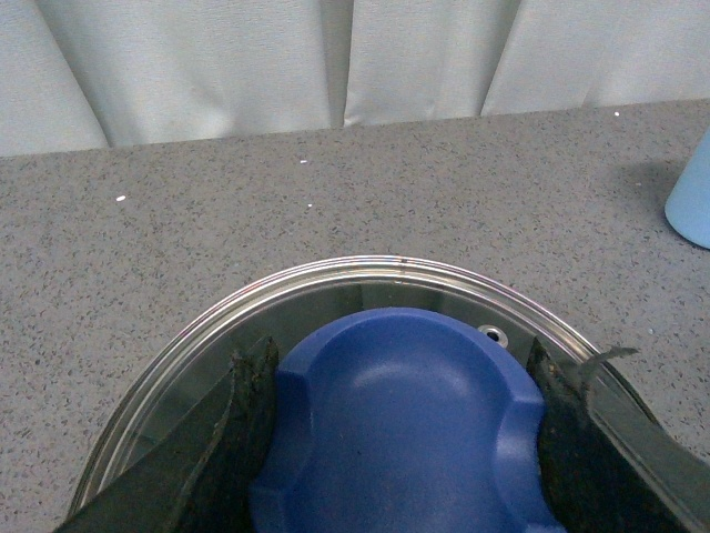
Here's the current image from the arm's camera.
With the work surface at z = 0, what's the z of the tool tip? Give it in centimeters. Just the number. 12.8
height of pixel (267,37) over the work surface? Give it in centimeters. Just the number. 8.1
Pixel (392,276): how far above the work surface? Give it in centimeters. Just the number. 9.3
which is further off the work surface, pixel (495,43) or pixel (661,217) pixel (495,43)
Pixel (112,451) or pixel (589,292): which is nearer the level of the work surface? pixel (589,292)
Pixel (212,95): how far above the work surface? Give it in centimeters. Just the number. 3.5
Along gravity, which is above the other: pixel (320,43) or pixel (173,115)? pixel (320,43)
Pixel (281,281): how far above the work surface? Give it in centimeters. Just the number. 9.3
